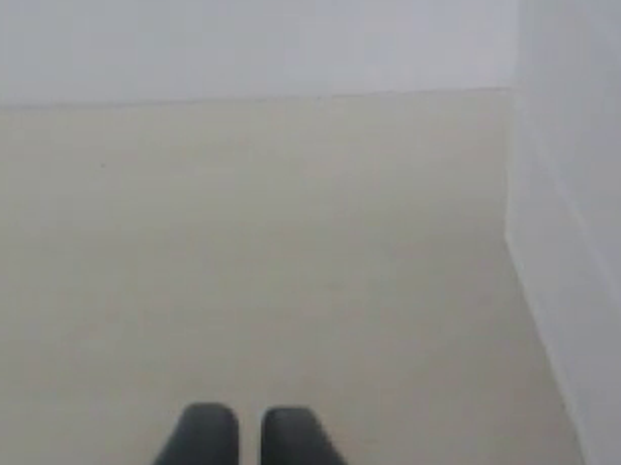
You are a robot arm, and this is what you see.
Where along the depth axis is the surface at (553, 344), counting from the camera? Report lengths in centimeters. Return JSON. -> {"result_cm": 42.5}
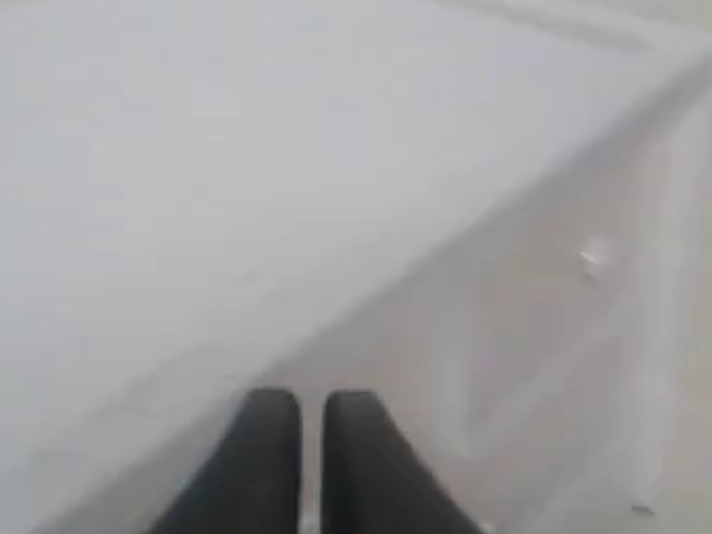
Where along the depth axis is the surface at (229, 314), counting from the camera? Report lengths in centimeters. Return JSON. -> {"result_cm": 27.6}
